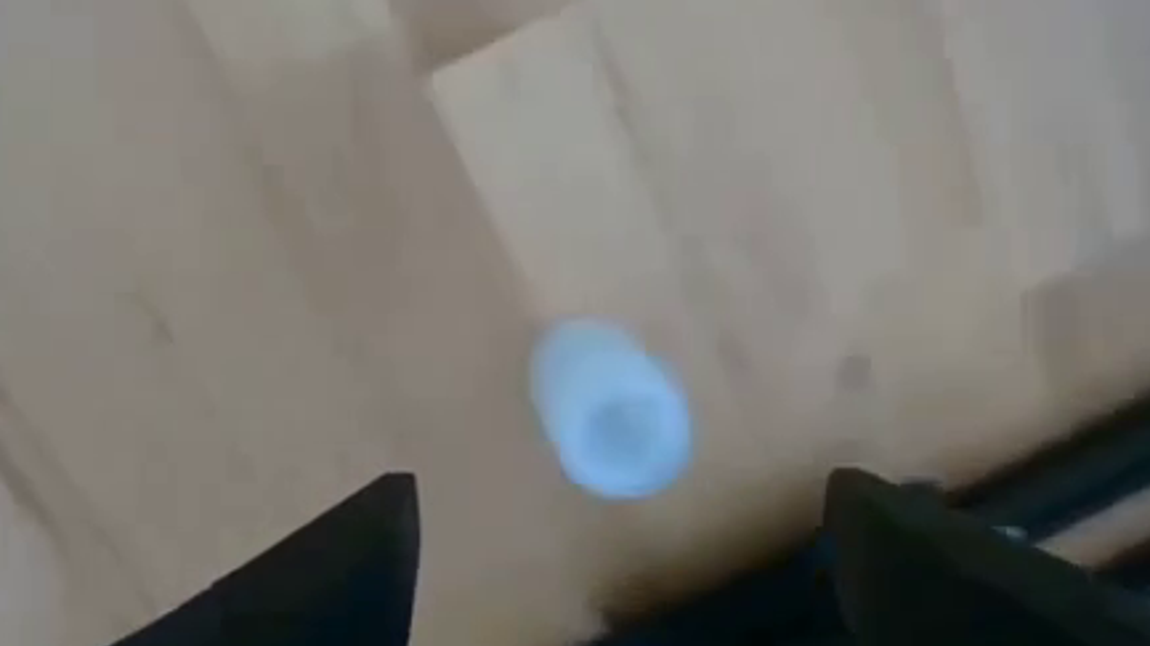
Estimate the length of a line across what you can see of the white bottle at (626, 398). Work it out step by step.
Real span ≈ 3.4 cm
Endpoints: (548, 437), (672, 376)
Span in the image = √((672 - 548)² + (437 - 376)²) = 138 px
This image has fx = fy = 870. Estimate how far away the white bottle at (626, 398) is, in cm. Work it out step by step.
Depth = focal length · real span / span in the image = 870 · 3.4 / 138 = 21.4 cm
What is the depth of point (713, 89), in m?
0.24
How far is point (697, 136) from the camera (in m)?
0.25
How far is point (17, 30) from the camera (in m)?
0.22
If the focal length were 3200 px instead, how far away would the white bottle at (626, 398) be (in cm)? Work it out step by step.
Depth = focal length · real span / span in the image = 3200 · 3.4 / 138 = 78.8 cm
